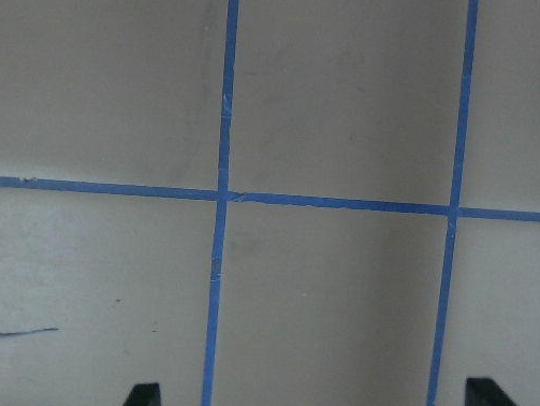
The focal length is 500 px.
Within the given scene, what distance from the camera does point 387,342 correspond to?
0.52m

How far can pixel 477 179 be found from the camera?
51.6 centimetres

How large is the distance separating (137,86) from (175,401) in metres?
0.32

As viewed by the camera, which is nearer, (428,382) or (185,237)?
(185,237)

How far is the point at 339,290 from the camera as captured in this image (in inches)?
20.17

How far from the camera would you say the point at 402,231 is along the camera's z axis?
1.683ft

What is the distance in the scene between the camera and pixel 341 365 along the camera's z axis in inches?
20.43

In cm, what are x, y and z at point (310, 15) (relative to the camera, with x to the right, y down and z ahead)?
(4.0, -18.2, 48.8)

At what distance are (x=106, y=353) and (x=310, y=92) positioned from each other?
32.9 centimetres

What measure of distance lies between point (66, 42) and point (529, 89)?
461 millimetres

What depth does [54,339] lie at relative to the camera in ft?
1.61

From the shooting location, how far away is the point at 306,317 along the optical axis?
1.678ft

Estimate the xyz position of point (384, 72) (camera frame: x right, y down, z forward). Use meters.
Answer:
(0.114, -0.130, 0.498)

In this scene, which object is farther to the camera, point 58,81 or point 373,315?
point 373,315

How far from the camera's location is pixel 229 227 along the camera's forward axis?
0.50m

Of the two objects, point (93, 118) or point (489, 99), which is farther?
point (489, 99)

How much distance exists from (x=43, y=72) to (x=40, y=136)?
0.197 ft

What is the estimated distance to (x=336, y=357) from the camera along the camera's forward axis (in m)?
0.52

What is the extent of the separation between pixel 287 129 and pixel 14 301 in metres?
0.31

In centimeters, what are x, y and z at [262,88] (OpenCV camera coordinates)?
(-0.7, -11.1, 48.9)

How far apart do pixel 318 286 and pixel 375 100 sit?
19.6 centimetres
